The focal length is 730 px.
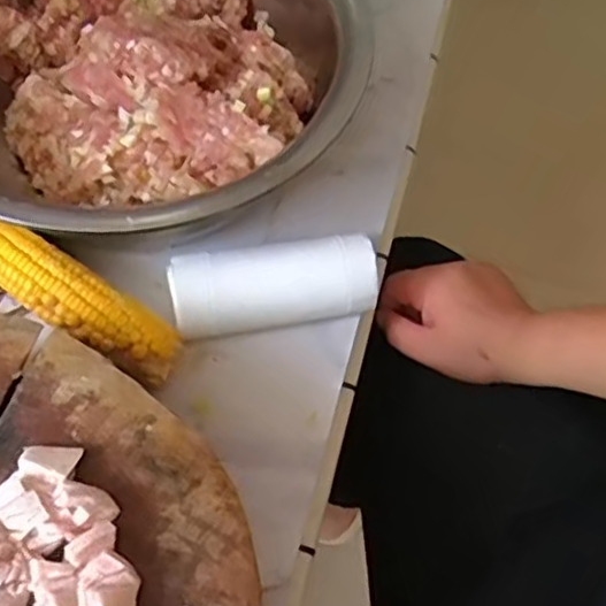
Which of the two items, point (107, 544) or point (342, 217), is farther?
point (342, 217)

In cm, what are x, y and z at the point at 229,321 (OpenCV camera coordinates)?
(-4.5, 1.1, 44.2)

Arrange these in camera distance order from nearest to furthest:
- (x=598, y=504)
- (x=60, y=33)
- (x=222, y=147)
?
(x=598, y=504), (x=222, y=147), (x=60, y=33)

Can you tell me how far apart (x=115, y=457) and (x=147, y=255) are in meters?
0.190

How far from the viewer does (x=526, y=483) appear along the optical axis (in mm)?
444

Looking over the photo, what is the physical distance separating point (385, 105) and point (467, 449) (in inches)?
10.23

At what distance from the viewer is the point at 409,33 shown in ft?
1.996

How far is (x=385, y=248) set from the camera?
507 millimetres

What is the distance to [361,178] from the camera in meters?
0.530

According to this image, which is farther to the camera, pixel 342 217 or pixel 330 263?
pixel 342 217

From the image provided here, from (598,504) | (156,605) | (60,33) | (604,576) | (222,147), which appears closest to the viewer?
(156,605)

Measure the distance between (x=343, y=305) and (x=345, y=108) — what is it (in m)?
0.118

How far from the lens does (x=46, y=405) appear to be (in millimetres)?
336

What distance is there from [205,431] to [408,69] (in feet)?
1.111

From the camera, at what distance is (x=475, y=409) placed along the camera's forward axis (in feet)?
1.594

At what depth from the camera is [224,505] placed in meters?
0.321

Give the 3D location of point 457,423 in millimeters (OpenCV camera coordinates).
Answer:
(102, 80, 493)

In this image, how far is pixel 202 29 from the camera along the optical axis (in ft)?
1.477

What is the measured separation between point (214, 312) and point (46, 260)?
10.4cm

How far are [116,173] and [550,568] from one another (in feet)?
1.051

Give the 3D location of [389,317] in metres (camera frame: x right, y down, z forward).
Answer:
(0.059, 0.010, 0.509)

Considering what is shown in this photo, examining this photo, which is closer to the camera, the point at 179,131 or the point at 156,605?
the point at 156,605

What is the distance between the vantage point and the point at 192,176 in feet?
1.407
